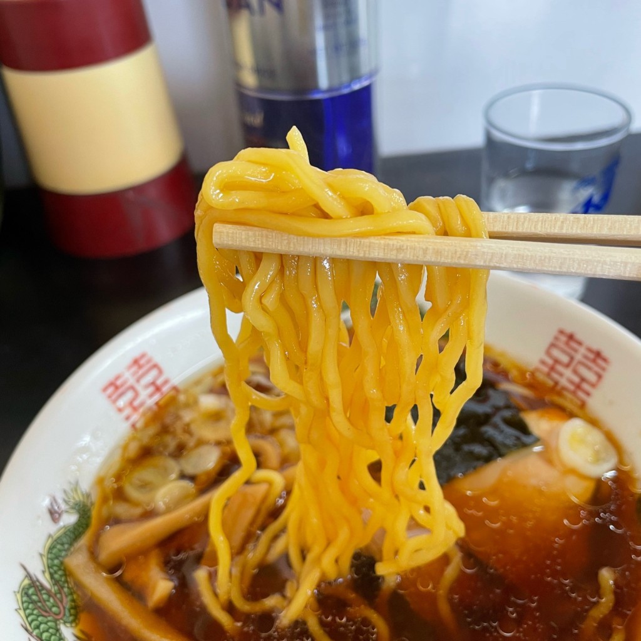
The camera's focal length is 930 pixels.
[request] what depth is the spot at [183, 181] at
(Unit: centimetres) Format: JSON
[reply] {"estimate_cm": 40.8}
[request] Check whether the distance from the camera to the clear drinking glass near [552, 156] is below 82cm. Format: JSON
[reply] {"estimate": true}
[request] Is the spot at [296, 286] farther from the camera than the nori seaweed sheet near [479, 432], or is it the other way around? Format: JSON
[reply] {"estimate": "nori seaweed sheet near [479, 432]"}
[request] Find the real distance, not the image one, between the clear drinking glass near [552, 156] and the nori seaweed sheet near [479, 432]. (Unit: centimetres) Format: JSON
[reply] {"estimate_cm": 12.2}
